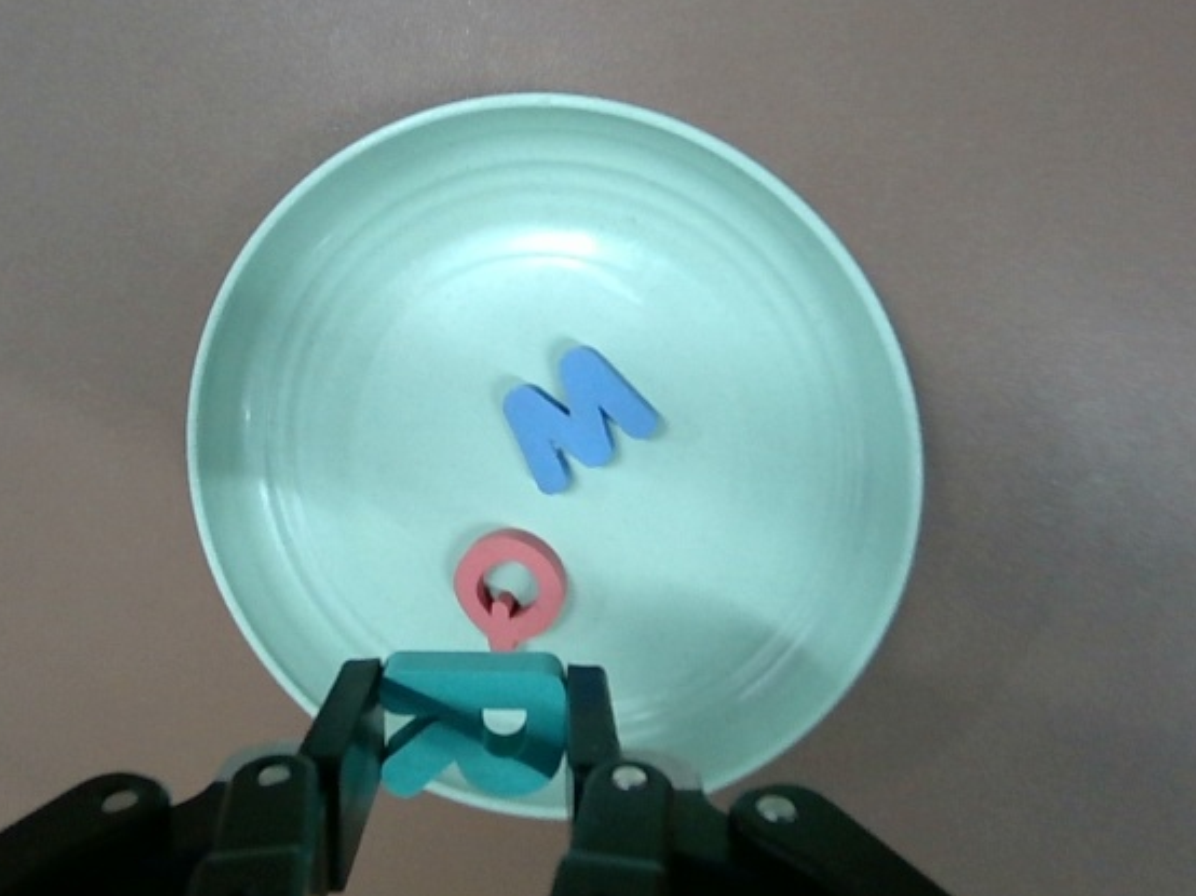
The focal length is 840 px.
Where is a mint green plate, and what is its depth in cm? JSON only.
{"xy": [491, 236], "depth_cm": 23.2}
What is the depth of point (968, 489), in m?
0.226
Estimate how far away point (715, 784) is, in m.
0.228
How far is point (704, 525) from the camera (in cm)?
23.7
